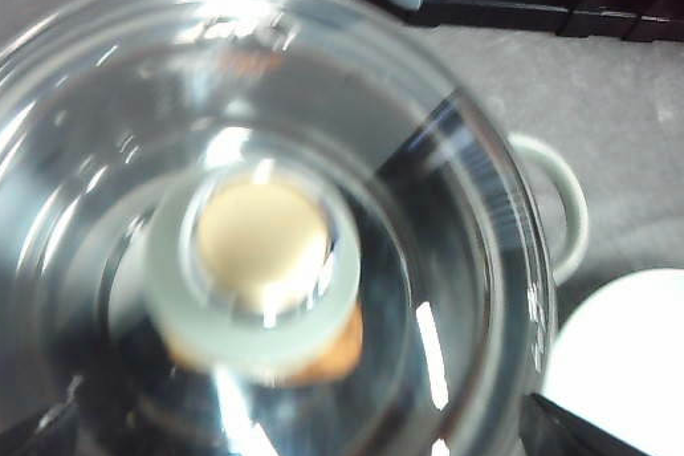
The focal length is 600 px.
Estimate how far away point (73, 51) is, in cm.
23.5
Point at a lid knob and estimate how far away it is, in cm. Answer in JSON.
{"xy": [259, 271], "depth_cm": 17.1}
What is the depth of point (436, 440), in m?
0.24
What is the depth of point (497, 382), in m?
0.24
